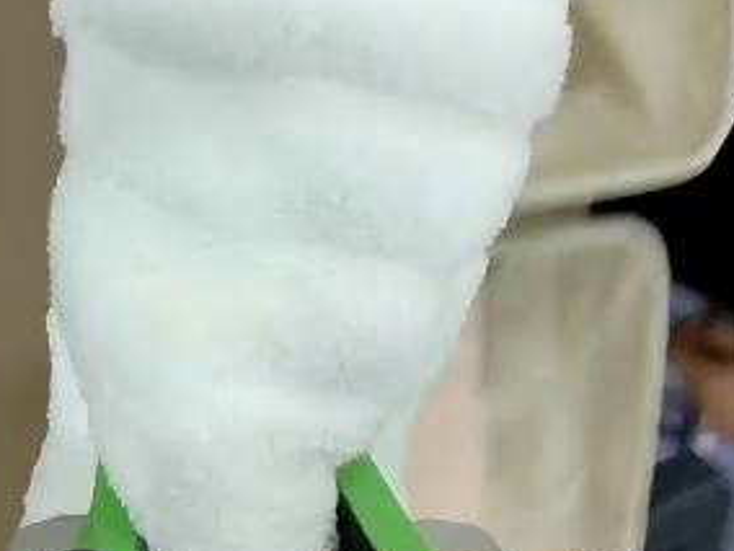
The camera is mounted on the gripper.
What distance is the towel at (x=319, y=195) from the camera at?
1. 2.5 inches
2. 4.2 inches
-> 2. 4.2 inches
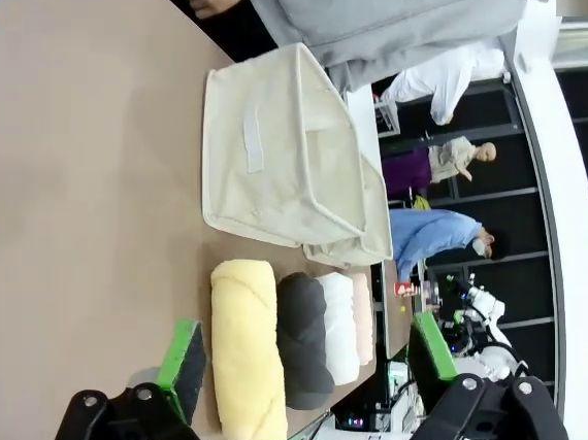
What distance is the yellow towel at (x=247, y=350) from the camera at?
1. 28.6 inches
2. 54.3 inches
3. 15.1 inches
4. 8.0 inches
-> 3. 15.1 inches
